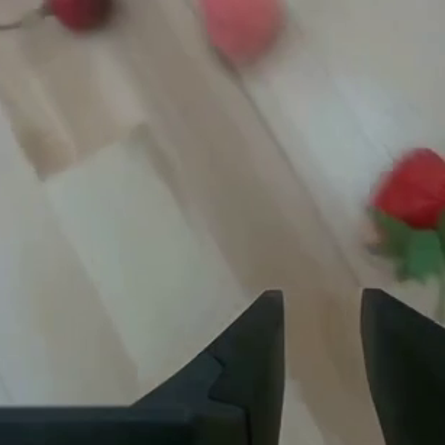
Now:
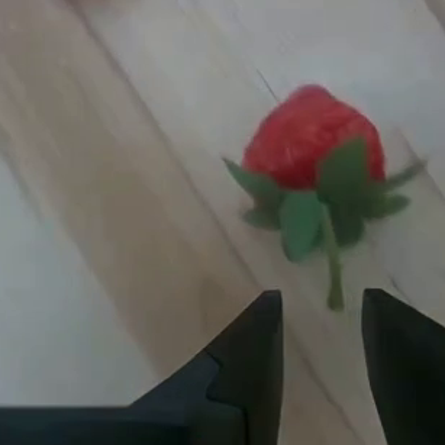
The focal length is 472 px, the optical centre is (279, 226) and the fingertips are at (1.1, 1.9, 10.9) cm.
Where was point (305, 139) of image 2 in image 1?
[423, 193]
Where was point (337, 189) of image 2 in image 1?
[443, 231]
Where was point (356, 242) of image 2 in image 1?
out of view
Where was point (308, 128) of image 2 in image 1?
[425, 184]
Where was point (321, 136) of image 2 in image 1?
[441, 192]
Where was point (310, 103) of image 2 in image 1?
[429, 165]
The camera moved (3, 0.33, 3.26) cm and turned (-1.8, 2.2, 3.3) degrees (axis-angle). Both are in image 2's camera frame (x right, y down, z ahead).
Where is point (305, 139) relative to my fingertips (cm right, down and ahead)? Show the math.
Same point in image 1: (423, 193)
Lens distortion: small
Without the rotation = (423, 193) rotated by (1.8, -2.2, -3.3) degrees = (401, 171)
Shift in x = 401 - 305 = 96 px
Pixels from centre = 401 - 279 = 122 px
Depth = (focal length · move right - pixels from centre · move ahead) / shift = (472 · 3 - 122 · 3.26) / 96 = (1416 - 397.72) / 96 = 1018.28 / 96 = 10.6 cm
Right of the camera = (x - centre x) · depth / focal length = (305 - 279) · 10.6 / 472 = 0.6 cm
Down from the camera = (y - centre y) · depth / focal length = (139 - 226) · 10.6 / 472 = -2.0 cm
Offset = (right, down, depth) - fingertips = (0.6, -2.0, 10.6) - (1.1, 1.9, 10.9) = (-0.5, -3.9, -0.3) cm
If I closed now, would that point be between the fingertips? no
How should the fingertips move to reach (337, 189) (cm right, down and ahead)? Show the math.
Same point in image 1: (443, 231)
Lens distortion: small
Without the rotation = (443, 231) rotated by (1.8, -2.2, -3.3) degrees = (423, 207)
Shift in x = 423 - 337 = 86 px
Pixels from centre = 423 - 279 = 144 px
Depth = (focal length · move right - pixels from centre · move ahead) / shift = (472 · 3 - 144 · 3.26) / 86 = (1416 - 469.44) / 86 = 946.56 / 86 = 11.0 cm
Right of the camera = (x - centre x) · depth / focal length = (337 - 279) · 11.0 / 472 = 1.4 cm
Down from the camera = (y - centre y) · depth / focal length = (189 - 226) · 11.0 / 472 = -0.9 cm
Offset = (right, down, depth) - fingertips = (1.4, -0.9, 11.0) - (1.1, 1.9, 10.9) = (0.3, -2.8, 0.1) cm
If I closed now, would that point be between the fingertips? no
